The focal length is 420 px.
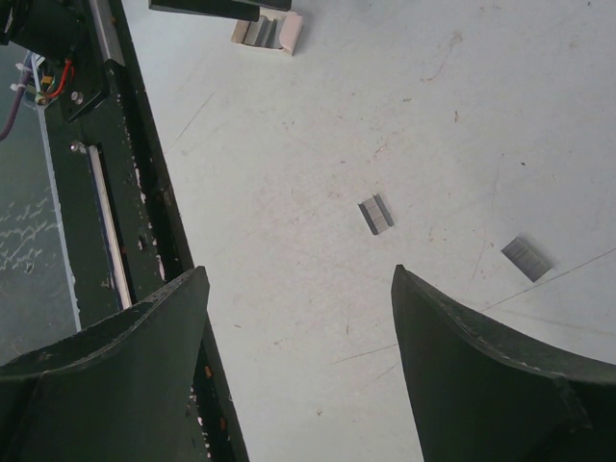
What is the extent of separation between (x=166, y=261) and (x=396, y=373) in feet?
0.75

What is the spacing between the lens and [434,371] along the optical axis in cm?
10.1

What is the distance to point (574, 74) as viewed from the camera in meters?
0.25

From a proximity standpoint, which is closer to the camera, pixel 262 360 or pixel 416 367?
pixel 416 367

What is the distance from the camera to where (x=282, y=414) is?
1.017 ft

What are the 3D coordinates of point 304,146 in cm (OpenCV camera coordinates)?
(-0.3, -6.7, 33.0)

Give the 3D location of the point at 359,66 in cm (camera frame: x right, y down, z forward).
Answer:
(3.9, -12.5, 31.6)

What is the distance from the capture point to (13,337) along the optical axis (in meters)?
0.47

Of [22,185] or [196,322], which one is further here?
[22,185]

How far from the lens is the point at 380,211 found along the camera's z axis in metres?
0.29

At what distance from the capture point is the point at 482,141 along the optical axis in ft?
0.89

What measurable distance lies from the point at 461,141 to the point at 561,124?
58 millimetres

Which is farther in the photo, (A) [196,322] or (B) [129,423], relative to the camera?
(A) [196,322]

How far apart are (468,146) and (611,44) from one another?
96mm

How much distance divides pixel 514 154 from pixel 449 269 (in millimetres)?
82

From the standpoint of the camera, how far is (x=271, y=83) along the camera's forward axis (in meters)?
0.35

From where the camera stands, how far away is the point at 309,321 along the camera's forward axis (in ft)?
1.01
